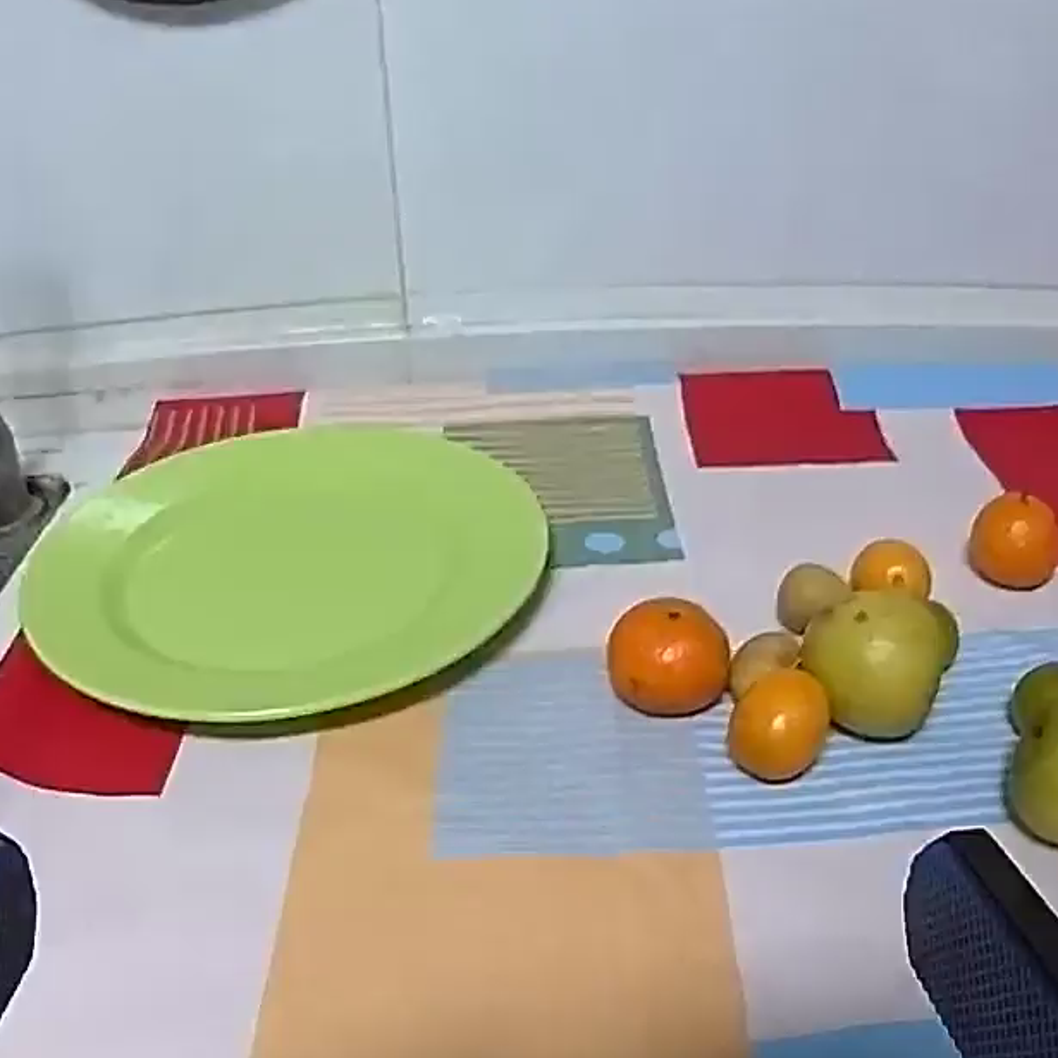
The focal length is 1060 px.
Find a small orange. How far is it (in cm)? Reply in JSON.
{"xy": [668, 652], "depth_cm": 34.3}
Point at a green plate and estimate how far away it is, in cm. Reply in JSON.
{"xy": [276, 573], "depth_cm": 44.0}
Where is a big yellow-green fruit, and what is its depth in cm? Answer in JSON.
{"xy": [878, 652], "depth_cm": 31.7}
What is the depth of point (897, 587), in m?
0.371
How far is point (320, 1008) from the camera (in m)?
0.260
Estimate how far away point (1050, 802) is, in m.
0.269
